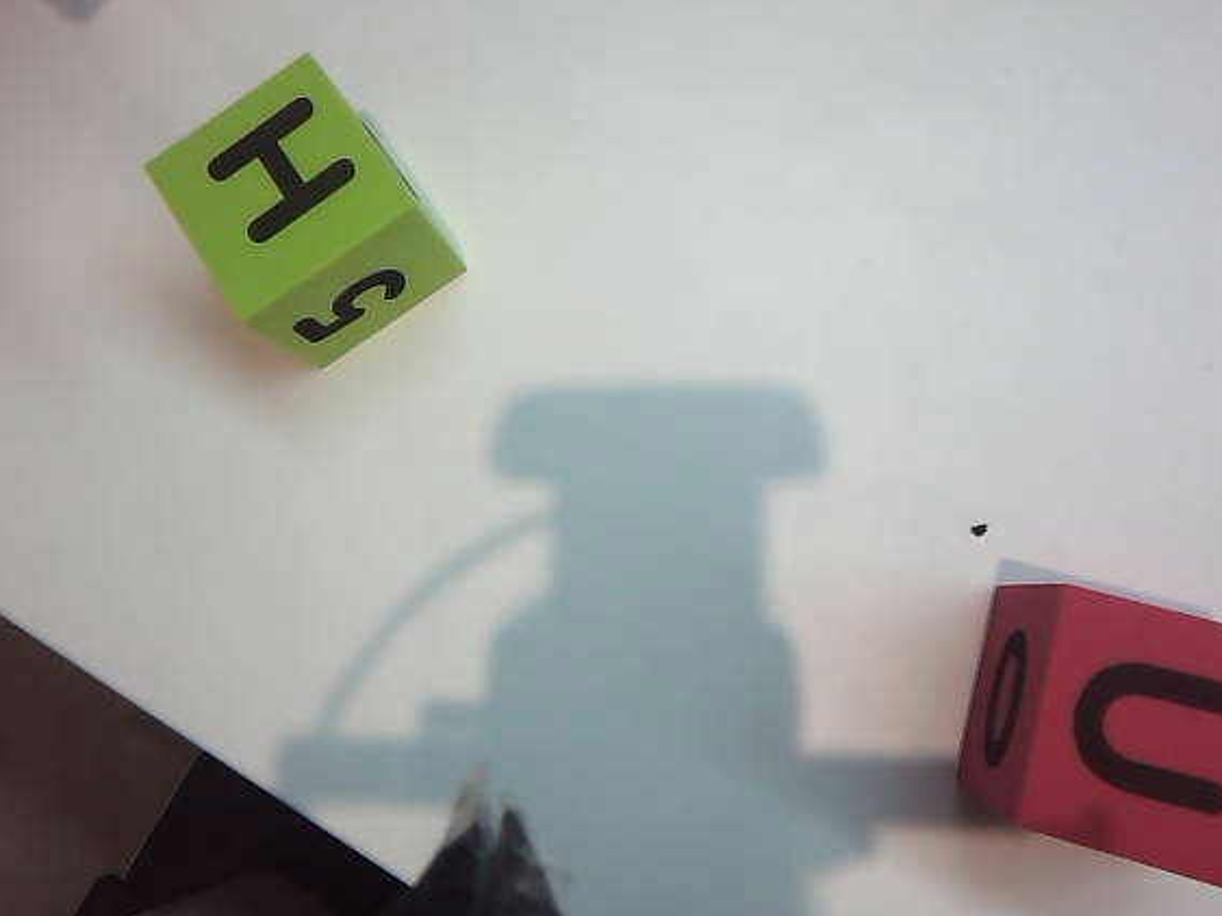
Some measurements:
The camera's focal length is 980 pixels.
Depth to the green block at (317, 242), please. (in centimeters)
Around 23.8 centimeters.
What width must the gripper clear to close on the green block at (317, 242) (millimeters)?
Best guess: 51 millimeters.
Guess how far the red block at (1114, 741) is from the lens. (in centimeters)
Estimated at 19.9 centimeters.
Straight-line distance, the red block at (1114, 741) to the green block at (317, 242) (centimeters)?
They're about 20.6 centimeters apart.
